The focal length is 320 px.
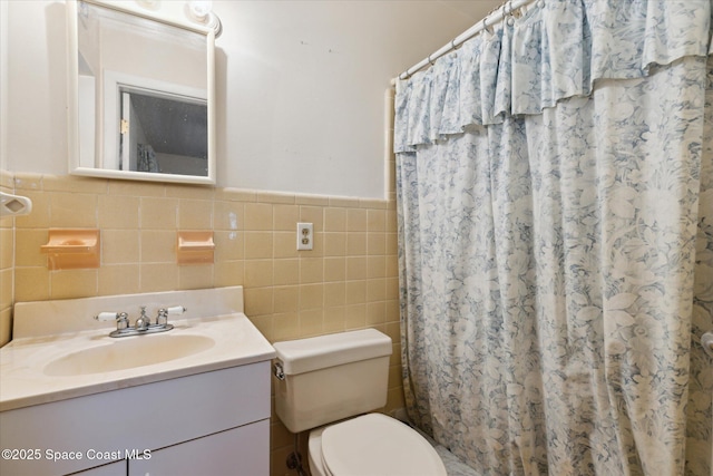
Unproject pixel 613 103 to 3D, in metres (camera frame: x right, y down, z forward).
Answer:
(0.68, -0.36, 0.86)

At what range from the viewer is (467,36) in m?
1.24

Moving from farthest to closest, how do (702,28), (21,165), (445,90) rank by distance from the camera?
(445,90) > (21,165) > (702,28)

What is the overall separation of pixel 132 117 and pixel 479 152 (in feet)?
4.05

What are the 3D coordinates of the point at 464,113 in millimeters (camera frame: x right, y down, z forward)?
(401, -466, 1210)

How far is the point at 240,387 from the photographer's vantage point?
0.83 metres

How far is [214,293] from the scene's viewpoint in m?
1.19

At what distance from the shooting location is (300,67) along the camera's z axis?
139 cm

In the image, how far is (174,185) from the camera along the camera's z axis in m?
1.15

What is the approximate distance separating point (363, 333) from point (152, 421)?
868mm

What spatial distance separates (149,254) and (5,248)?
1.13 ft

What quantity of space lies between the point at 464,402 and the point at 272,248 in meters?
1.01

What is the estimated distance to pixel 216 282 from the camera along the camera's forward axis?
1216 mm

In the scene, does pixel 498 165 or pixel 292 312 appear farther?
pixel 292 312

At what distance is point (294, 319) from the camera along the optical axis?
137 centimetres

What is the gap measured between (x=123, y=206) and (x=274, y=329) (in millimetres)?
698

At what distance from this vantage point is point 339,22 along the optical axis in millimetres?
1485

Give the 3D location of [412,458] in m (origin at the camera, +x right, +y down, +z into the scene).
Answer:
(0.17, 0.68, 1.00)

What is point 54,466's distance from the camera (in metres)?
0.65

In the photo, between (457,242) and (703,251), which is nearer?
(703,251)

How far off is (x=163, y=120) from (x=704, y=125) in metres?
1.57

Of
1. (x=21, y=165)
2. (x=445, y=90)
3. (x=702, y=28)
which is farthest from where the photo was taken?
(x=445, y=90)

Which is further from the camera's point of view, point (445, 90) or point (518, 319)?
point (445, 90)
